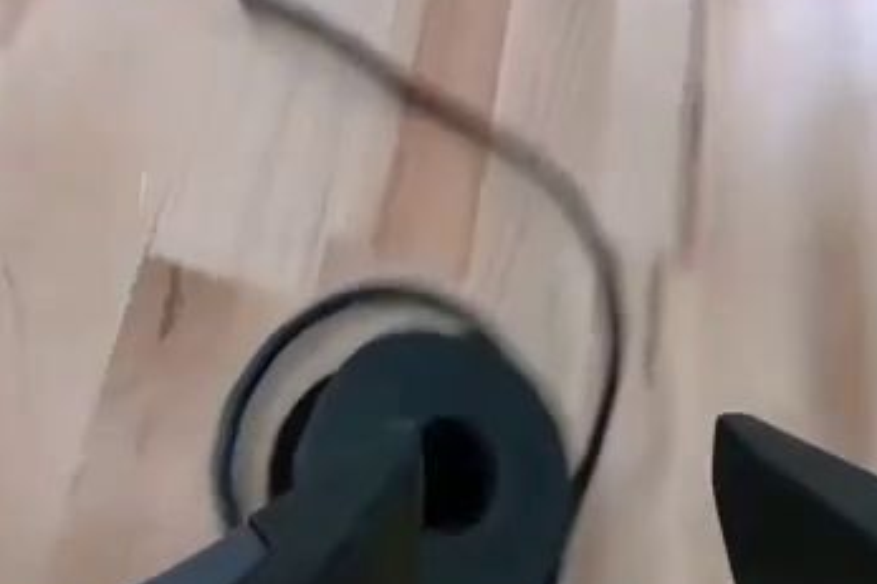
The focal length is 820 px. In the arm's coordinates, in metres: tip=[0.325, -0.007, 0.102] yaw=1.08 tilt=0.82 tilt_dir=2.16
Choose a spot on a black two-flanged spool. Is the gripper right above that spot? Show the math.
Black two-flanged spool: at (433, 383)
Going straight down, the gripper lands at: (326, 525)
Gap right in the picture ~ 0.014 m
Gap up in the picture ~ 0.030 m
Picture right, in the arm's axes = (cos(yaw), sin(yaw)) = (cos(1.08), sin(1.08)) = (0.471, 0.882)
Picture up, in the arm's axes = (-sin(yaw), cos(yaw)) = (-0.882, 0.471)
Move = gap right * picture right + gap up * picture up = 0.014 * (0.471, 0.882) + 0.030 * (-0.882, 0.471) = (-0.020, 0.026) m
Goal = tip + move = (0.325, -0.007) + (-0.020, 0.026) = (0.305, 0.019) m
Distance to move = sqrt((-0.020)**2 + 0.026**2) = 0.033 m
Lined up (within 0.02 m)? 0.033 >= 0.02, so no
